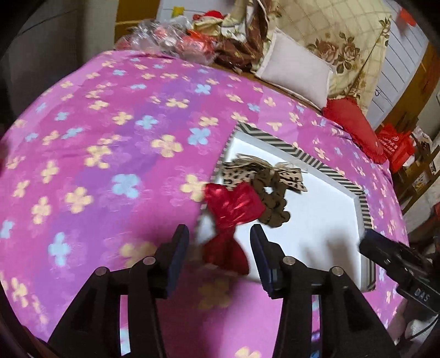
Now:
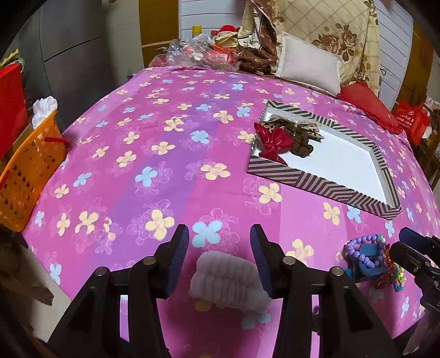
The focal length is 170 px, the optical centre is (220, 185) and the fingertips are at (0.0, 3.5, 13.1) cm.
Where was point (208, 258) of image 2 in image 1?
out of view
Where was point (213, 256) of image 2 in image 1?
out of view
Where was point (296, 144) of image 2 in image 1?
[266, 211]
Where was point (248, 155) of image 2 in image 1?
[191, 226]
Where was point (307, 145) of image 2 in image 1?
[282, 212]
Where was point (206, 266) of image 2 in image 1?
out of view
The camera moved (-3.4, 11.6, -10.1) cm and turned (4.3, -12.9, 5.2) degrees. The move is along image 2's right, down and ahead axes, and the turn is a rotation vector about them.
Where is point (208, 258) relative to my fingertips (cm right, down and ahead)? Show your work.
Same point in image 1: out of view, so can't triangulate
Depth ≈ 15.0 cm
Right of the camera ≈ -1.1 cm
Down from the camera ≈ 7.0 cm
Offset = (right, down, depth) - fingertips = (-1.1, 7.0, 15.0) - (0.0, 3.5, 13.1) = (-1.1, 3.5, 1.9) cm
Between the fingers? no
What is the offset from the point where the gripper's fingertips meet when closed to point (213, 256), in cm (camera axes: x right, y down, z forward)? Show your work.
Same point in image 1: out of view, so can't triangulate
Depth ≈ 15.1 cm
Right of the camera ≈ -0.6 cm
Down from the camera ≈ 6.8 cm
Offset = (right, down, depth) - fingertips = (-0.6, 6.8, 15.1) - (0.0, 3.5, 13.1) = (-0.6, 3.3, 2.0) cm
Between the fingers? no
